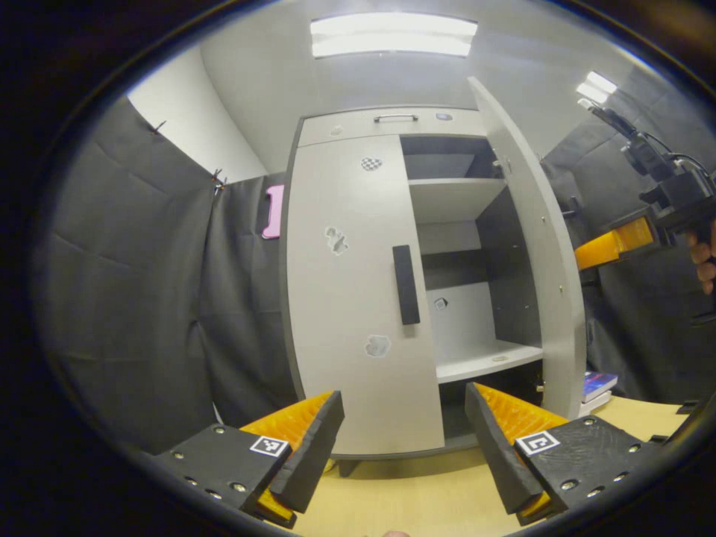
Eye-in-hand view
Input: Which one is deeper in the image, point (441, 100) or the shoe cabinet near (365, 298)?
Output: point (441, 100)
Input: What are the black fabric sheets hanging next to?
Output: The cabinet.
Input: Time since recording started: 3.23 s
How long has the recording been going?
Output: The recording has been going for 3.23 s.
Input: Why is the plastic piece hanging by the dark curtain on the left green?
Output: It's actually pink.
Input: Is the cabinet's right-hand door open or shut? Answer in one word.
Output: Open
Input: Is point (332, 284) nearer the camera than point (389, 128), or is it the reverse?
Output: point (332, 284)
